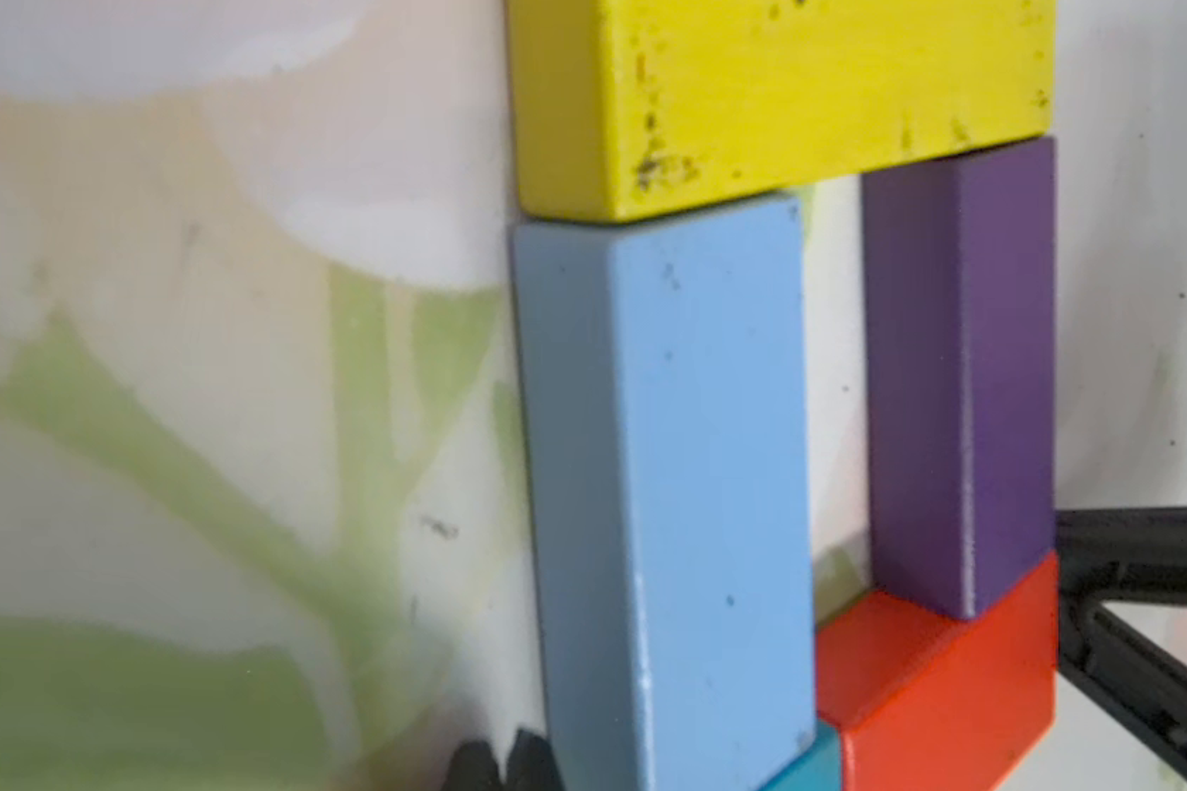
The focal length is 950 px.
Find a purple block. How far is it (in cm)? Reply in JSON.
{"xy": [960, 219], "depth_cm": 12.5}
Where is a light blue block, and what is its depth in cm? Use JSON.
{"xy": [659, 312], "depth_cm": 9.0}
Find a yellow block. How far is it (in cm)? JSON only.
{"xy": [753, 36], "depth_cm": 9.5}
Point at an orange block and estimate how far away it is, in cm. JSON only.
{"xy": [931, 690], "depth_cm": 13.0}
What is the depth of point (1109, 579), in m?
0.16
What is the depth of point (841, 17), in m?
0.10
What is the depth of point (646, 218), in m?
0.09
